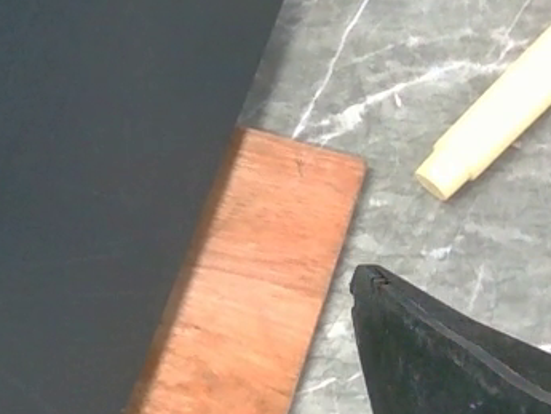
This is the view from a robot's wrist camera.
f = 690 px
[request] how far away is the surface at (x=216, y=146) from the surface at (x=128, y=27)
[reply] 0.105 m
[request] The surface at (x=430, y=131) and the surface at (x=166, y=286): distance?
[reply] 0.196 m
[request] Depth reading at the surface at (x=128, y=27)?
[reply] 0.345 m
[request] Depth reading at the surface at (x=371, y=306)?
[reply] 0.138 m
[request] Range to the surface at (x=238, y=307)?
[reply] 0.427 m
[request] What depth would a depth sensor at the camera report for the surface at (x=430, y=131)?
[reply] 0.462 m
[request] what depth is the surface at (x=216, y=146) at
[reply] 0.427 m
